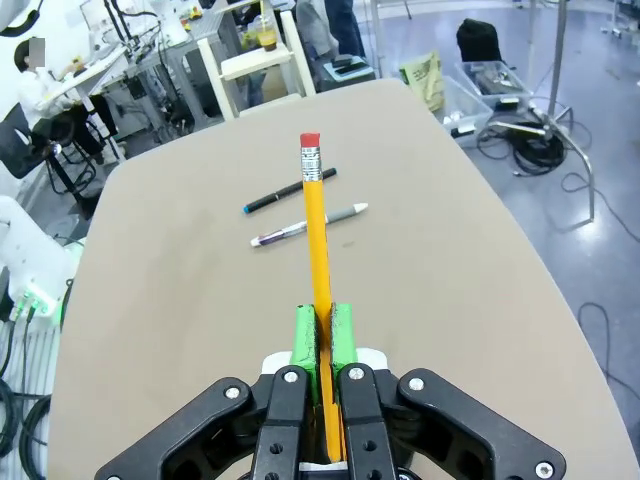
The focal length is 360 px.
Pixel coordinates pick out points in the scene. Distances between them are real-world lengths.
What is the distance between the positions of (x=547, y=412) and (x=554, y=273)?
1250 millimetres

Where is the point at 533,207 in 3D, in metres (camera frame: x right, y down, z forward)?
(0.980, -0.183, 1.465)

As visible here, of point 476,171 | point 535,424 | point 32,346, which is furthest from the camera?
point 32,346

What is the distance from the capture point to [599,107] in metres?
1.873

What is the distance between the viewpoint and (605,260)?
1205 millimetres

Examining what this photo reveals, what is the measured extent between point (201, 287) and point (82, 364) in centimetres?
18.8

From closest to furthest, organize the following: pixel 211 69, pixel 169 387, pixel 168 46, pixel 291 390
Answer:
pixel 291 390 < pixel 169 387 < pixel 211 69 < pixel 168 46

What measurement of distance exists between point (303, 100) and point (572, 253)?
1302 millimetres

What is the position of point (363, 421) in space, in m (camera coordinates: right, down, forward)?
(0.011, 0.043, 0.082)

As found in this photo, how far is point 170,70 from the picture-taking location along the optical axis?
1906 mm

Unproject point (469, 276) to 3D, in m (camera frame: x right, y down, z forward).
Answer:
(0.147, 0.029, 0.338)

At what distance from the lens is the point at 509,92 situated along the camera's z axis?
6.131ft

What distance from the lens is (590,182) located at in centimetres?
128.0

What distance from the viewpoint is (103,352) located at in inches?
14.44

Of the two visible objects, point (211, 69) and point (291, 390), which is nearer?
point (291, 390)

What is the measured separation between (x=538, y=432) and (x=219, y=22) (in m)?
2.196

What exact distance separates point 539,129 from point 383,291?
1.869 meters

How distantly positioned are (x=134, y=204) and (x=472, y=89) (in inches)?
80.50

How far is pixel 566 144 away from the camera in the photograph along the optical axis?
1.669 m

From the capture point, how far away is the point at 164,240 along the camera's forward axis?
46.5 cm

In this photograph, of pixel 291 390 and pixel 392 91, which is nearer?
pixel 291 390

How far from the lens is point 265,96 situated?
214.5cm

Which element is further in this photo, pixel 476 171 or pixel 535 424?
pixel 476 171
